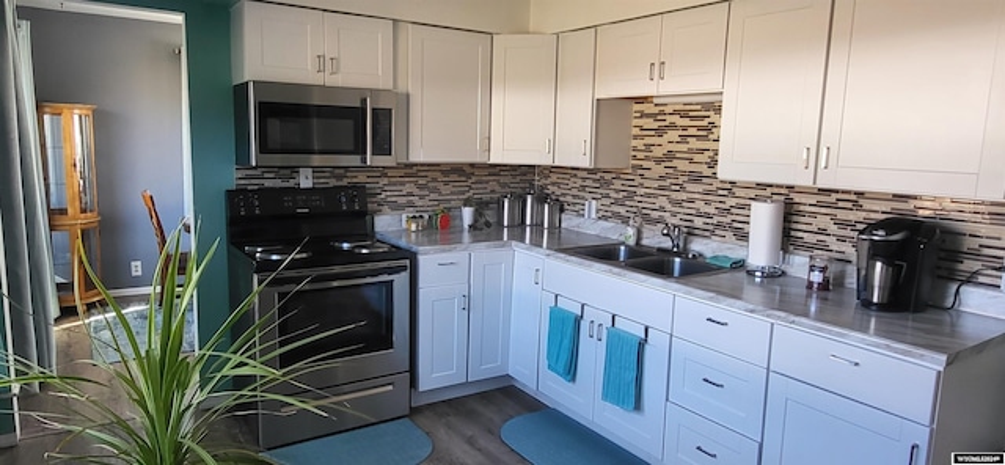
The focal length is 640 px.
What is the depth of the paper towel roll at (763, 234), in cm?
276.0
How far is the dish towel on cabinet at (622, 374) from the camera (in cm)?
283.6
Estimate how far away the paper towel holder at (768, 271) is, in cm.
278.9
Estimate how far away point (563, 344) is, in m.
3.172
